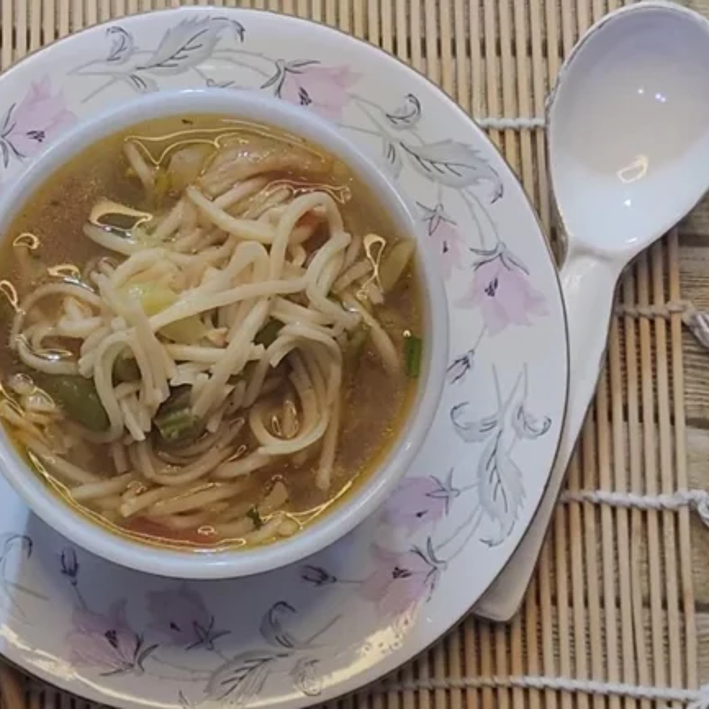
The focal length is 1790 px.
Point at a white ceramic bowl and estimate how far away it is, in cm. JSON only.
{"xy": [172, 555], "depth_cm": 43.8}
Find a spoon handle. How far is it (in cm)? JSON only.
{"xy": [582, 385], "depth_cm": 49.2}
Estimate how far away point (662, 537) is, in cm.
50.6
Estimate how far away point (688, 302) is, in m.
0.51
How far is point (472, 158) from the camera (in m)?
0.47
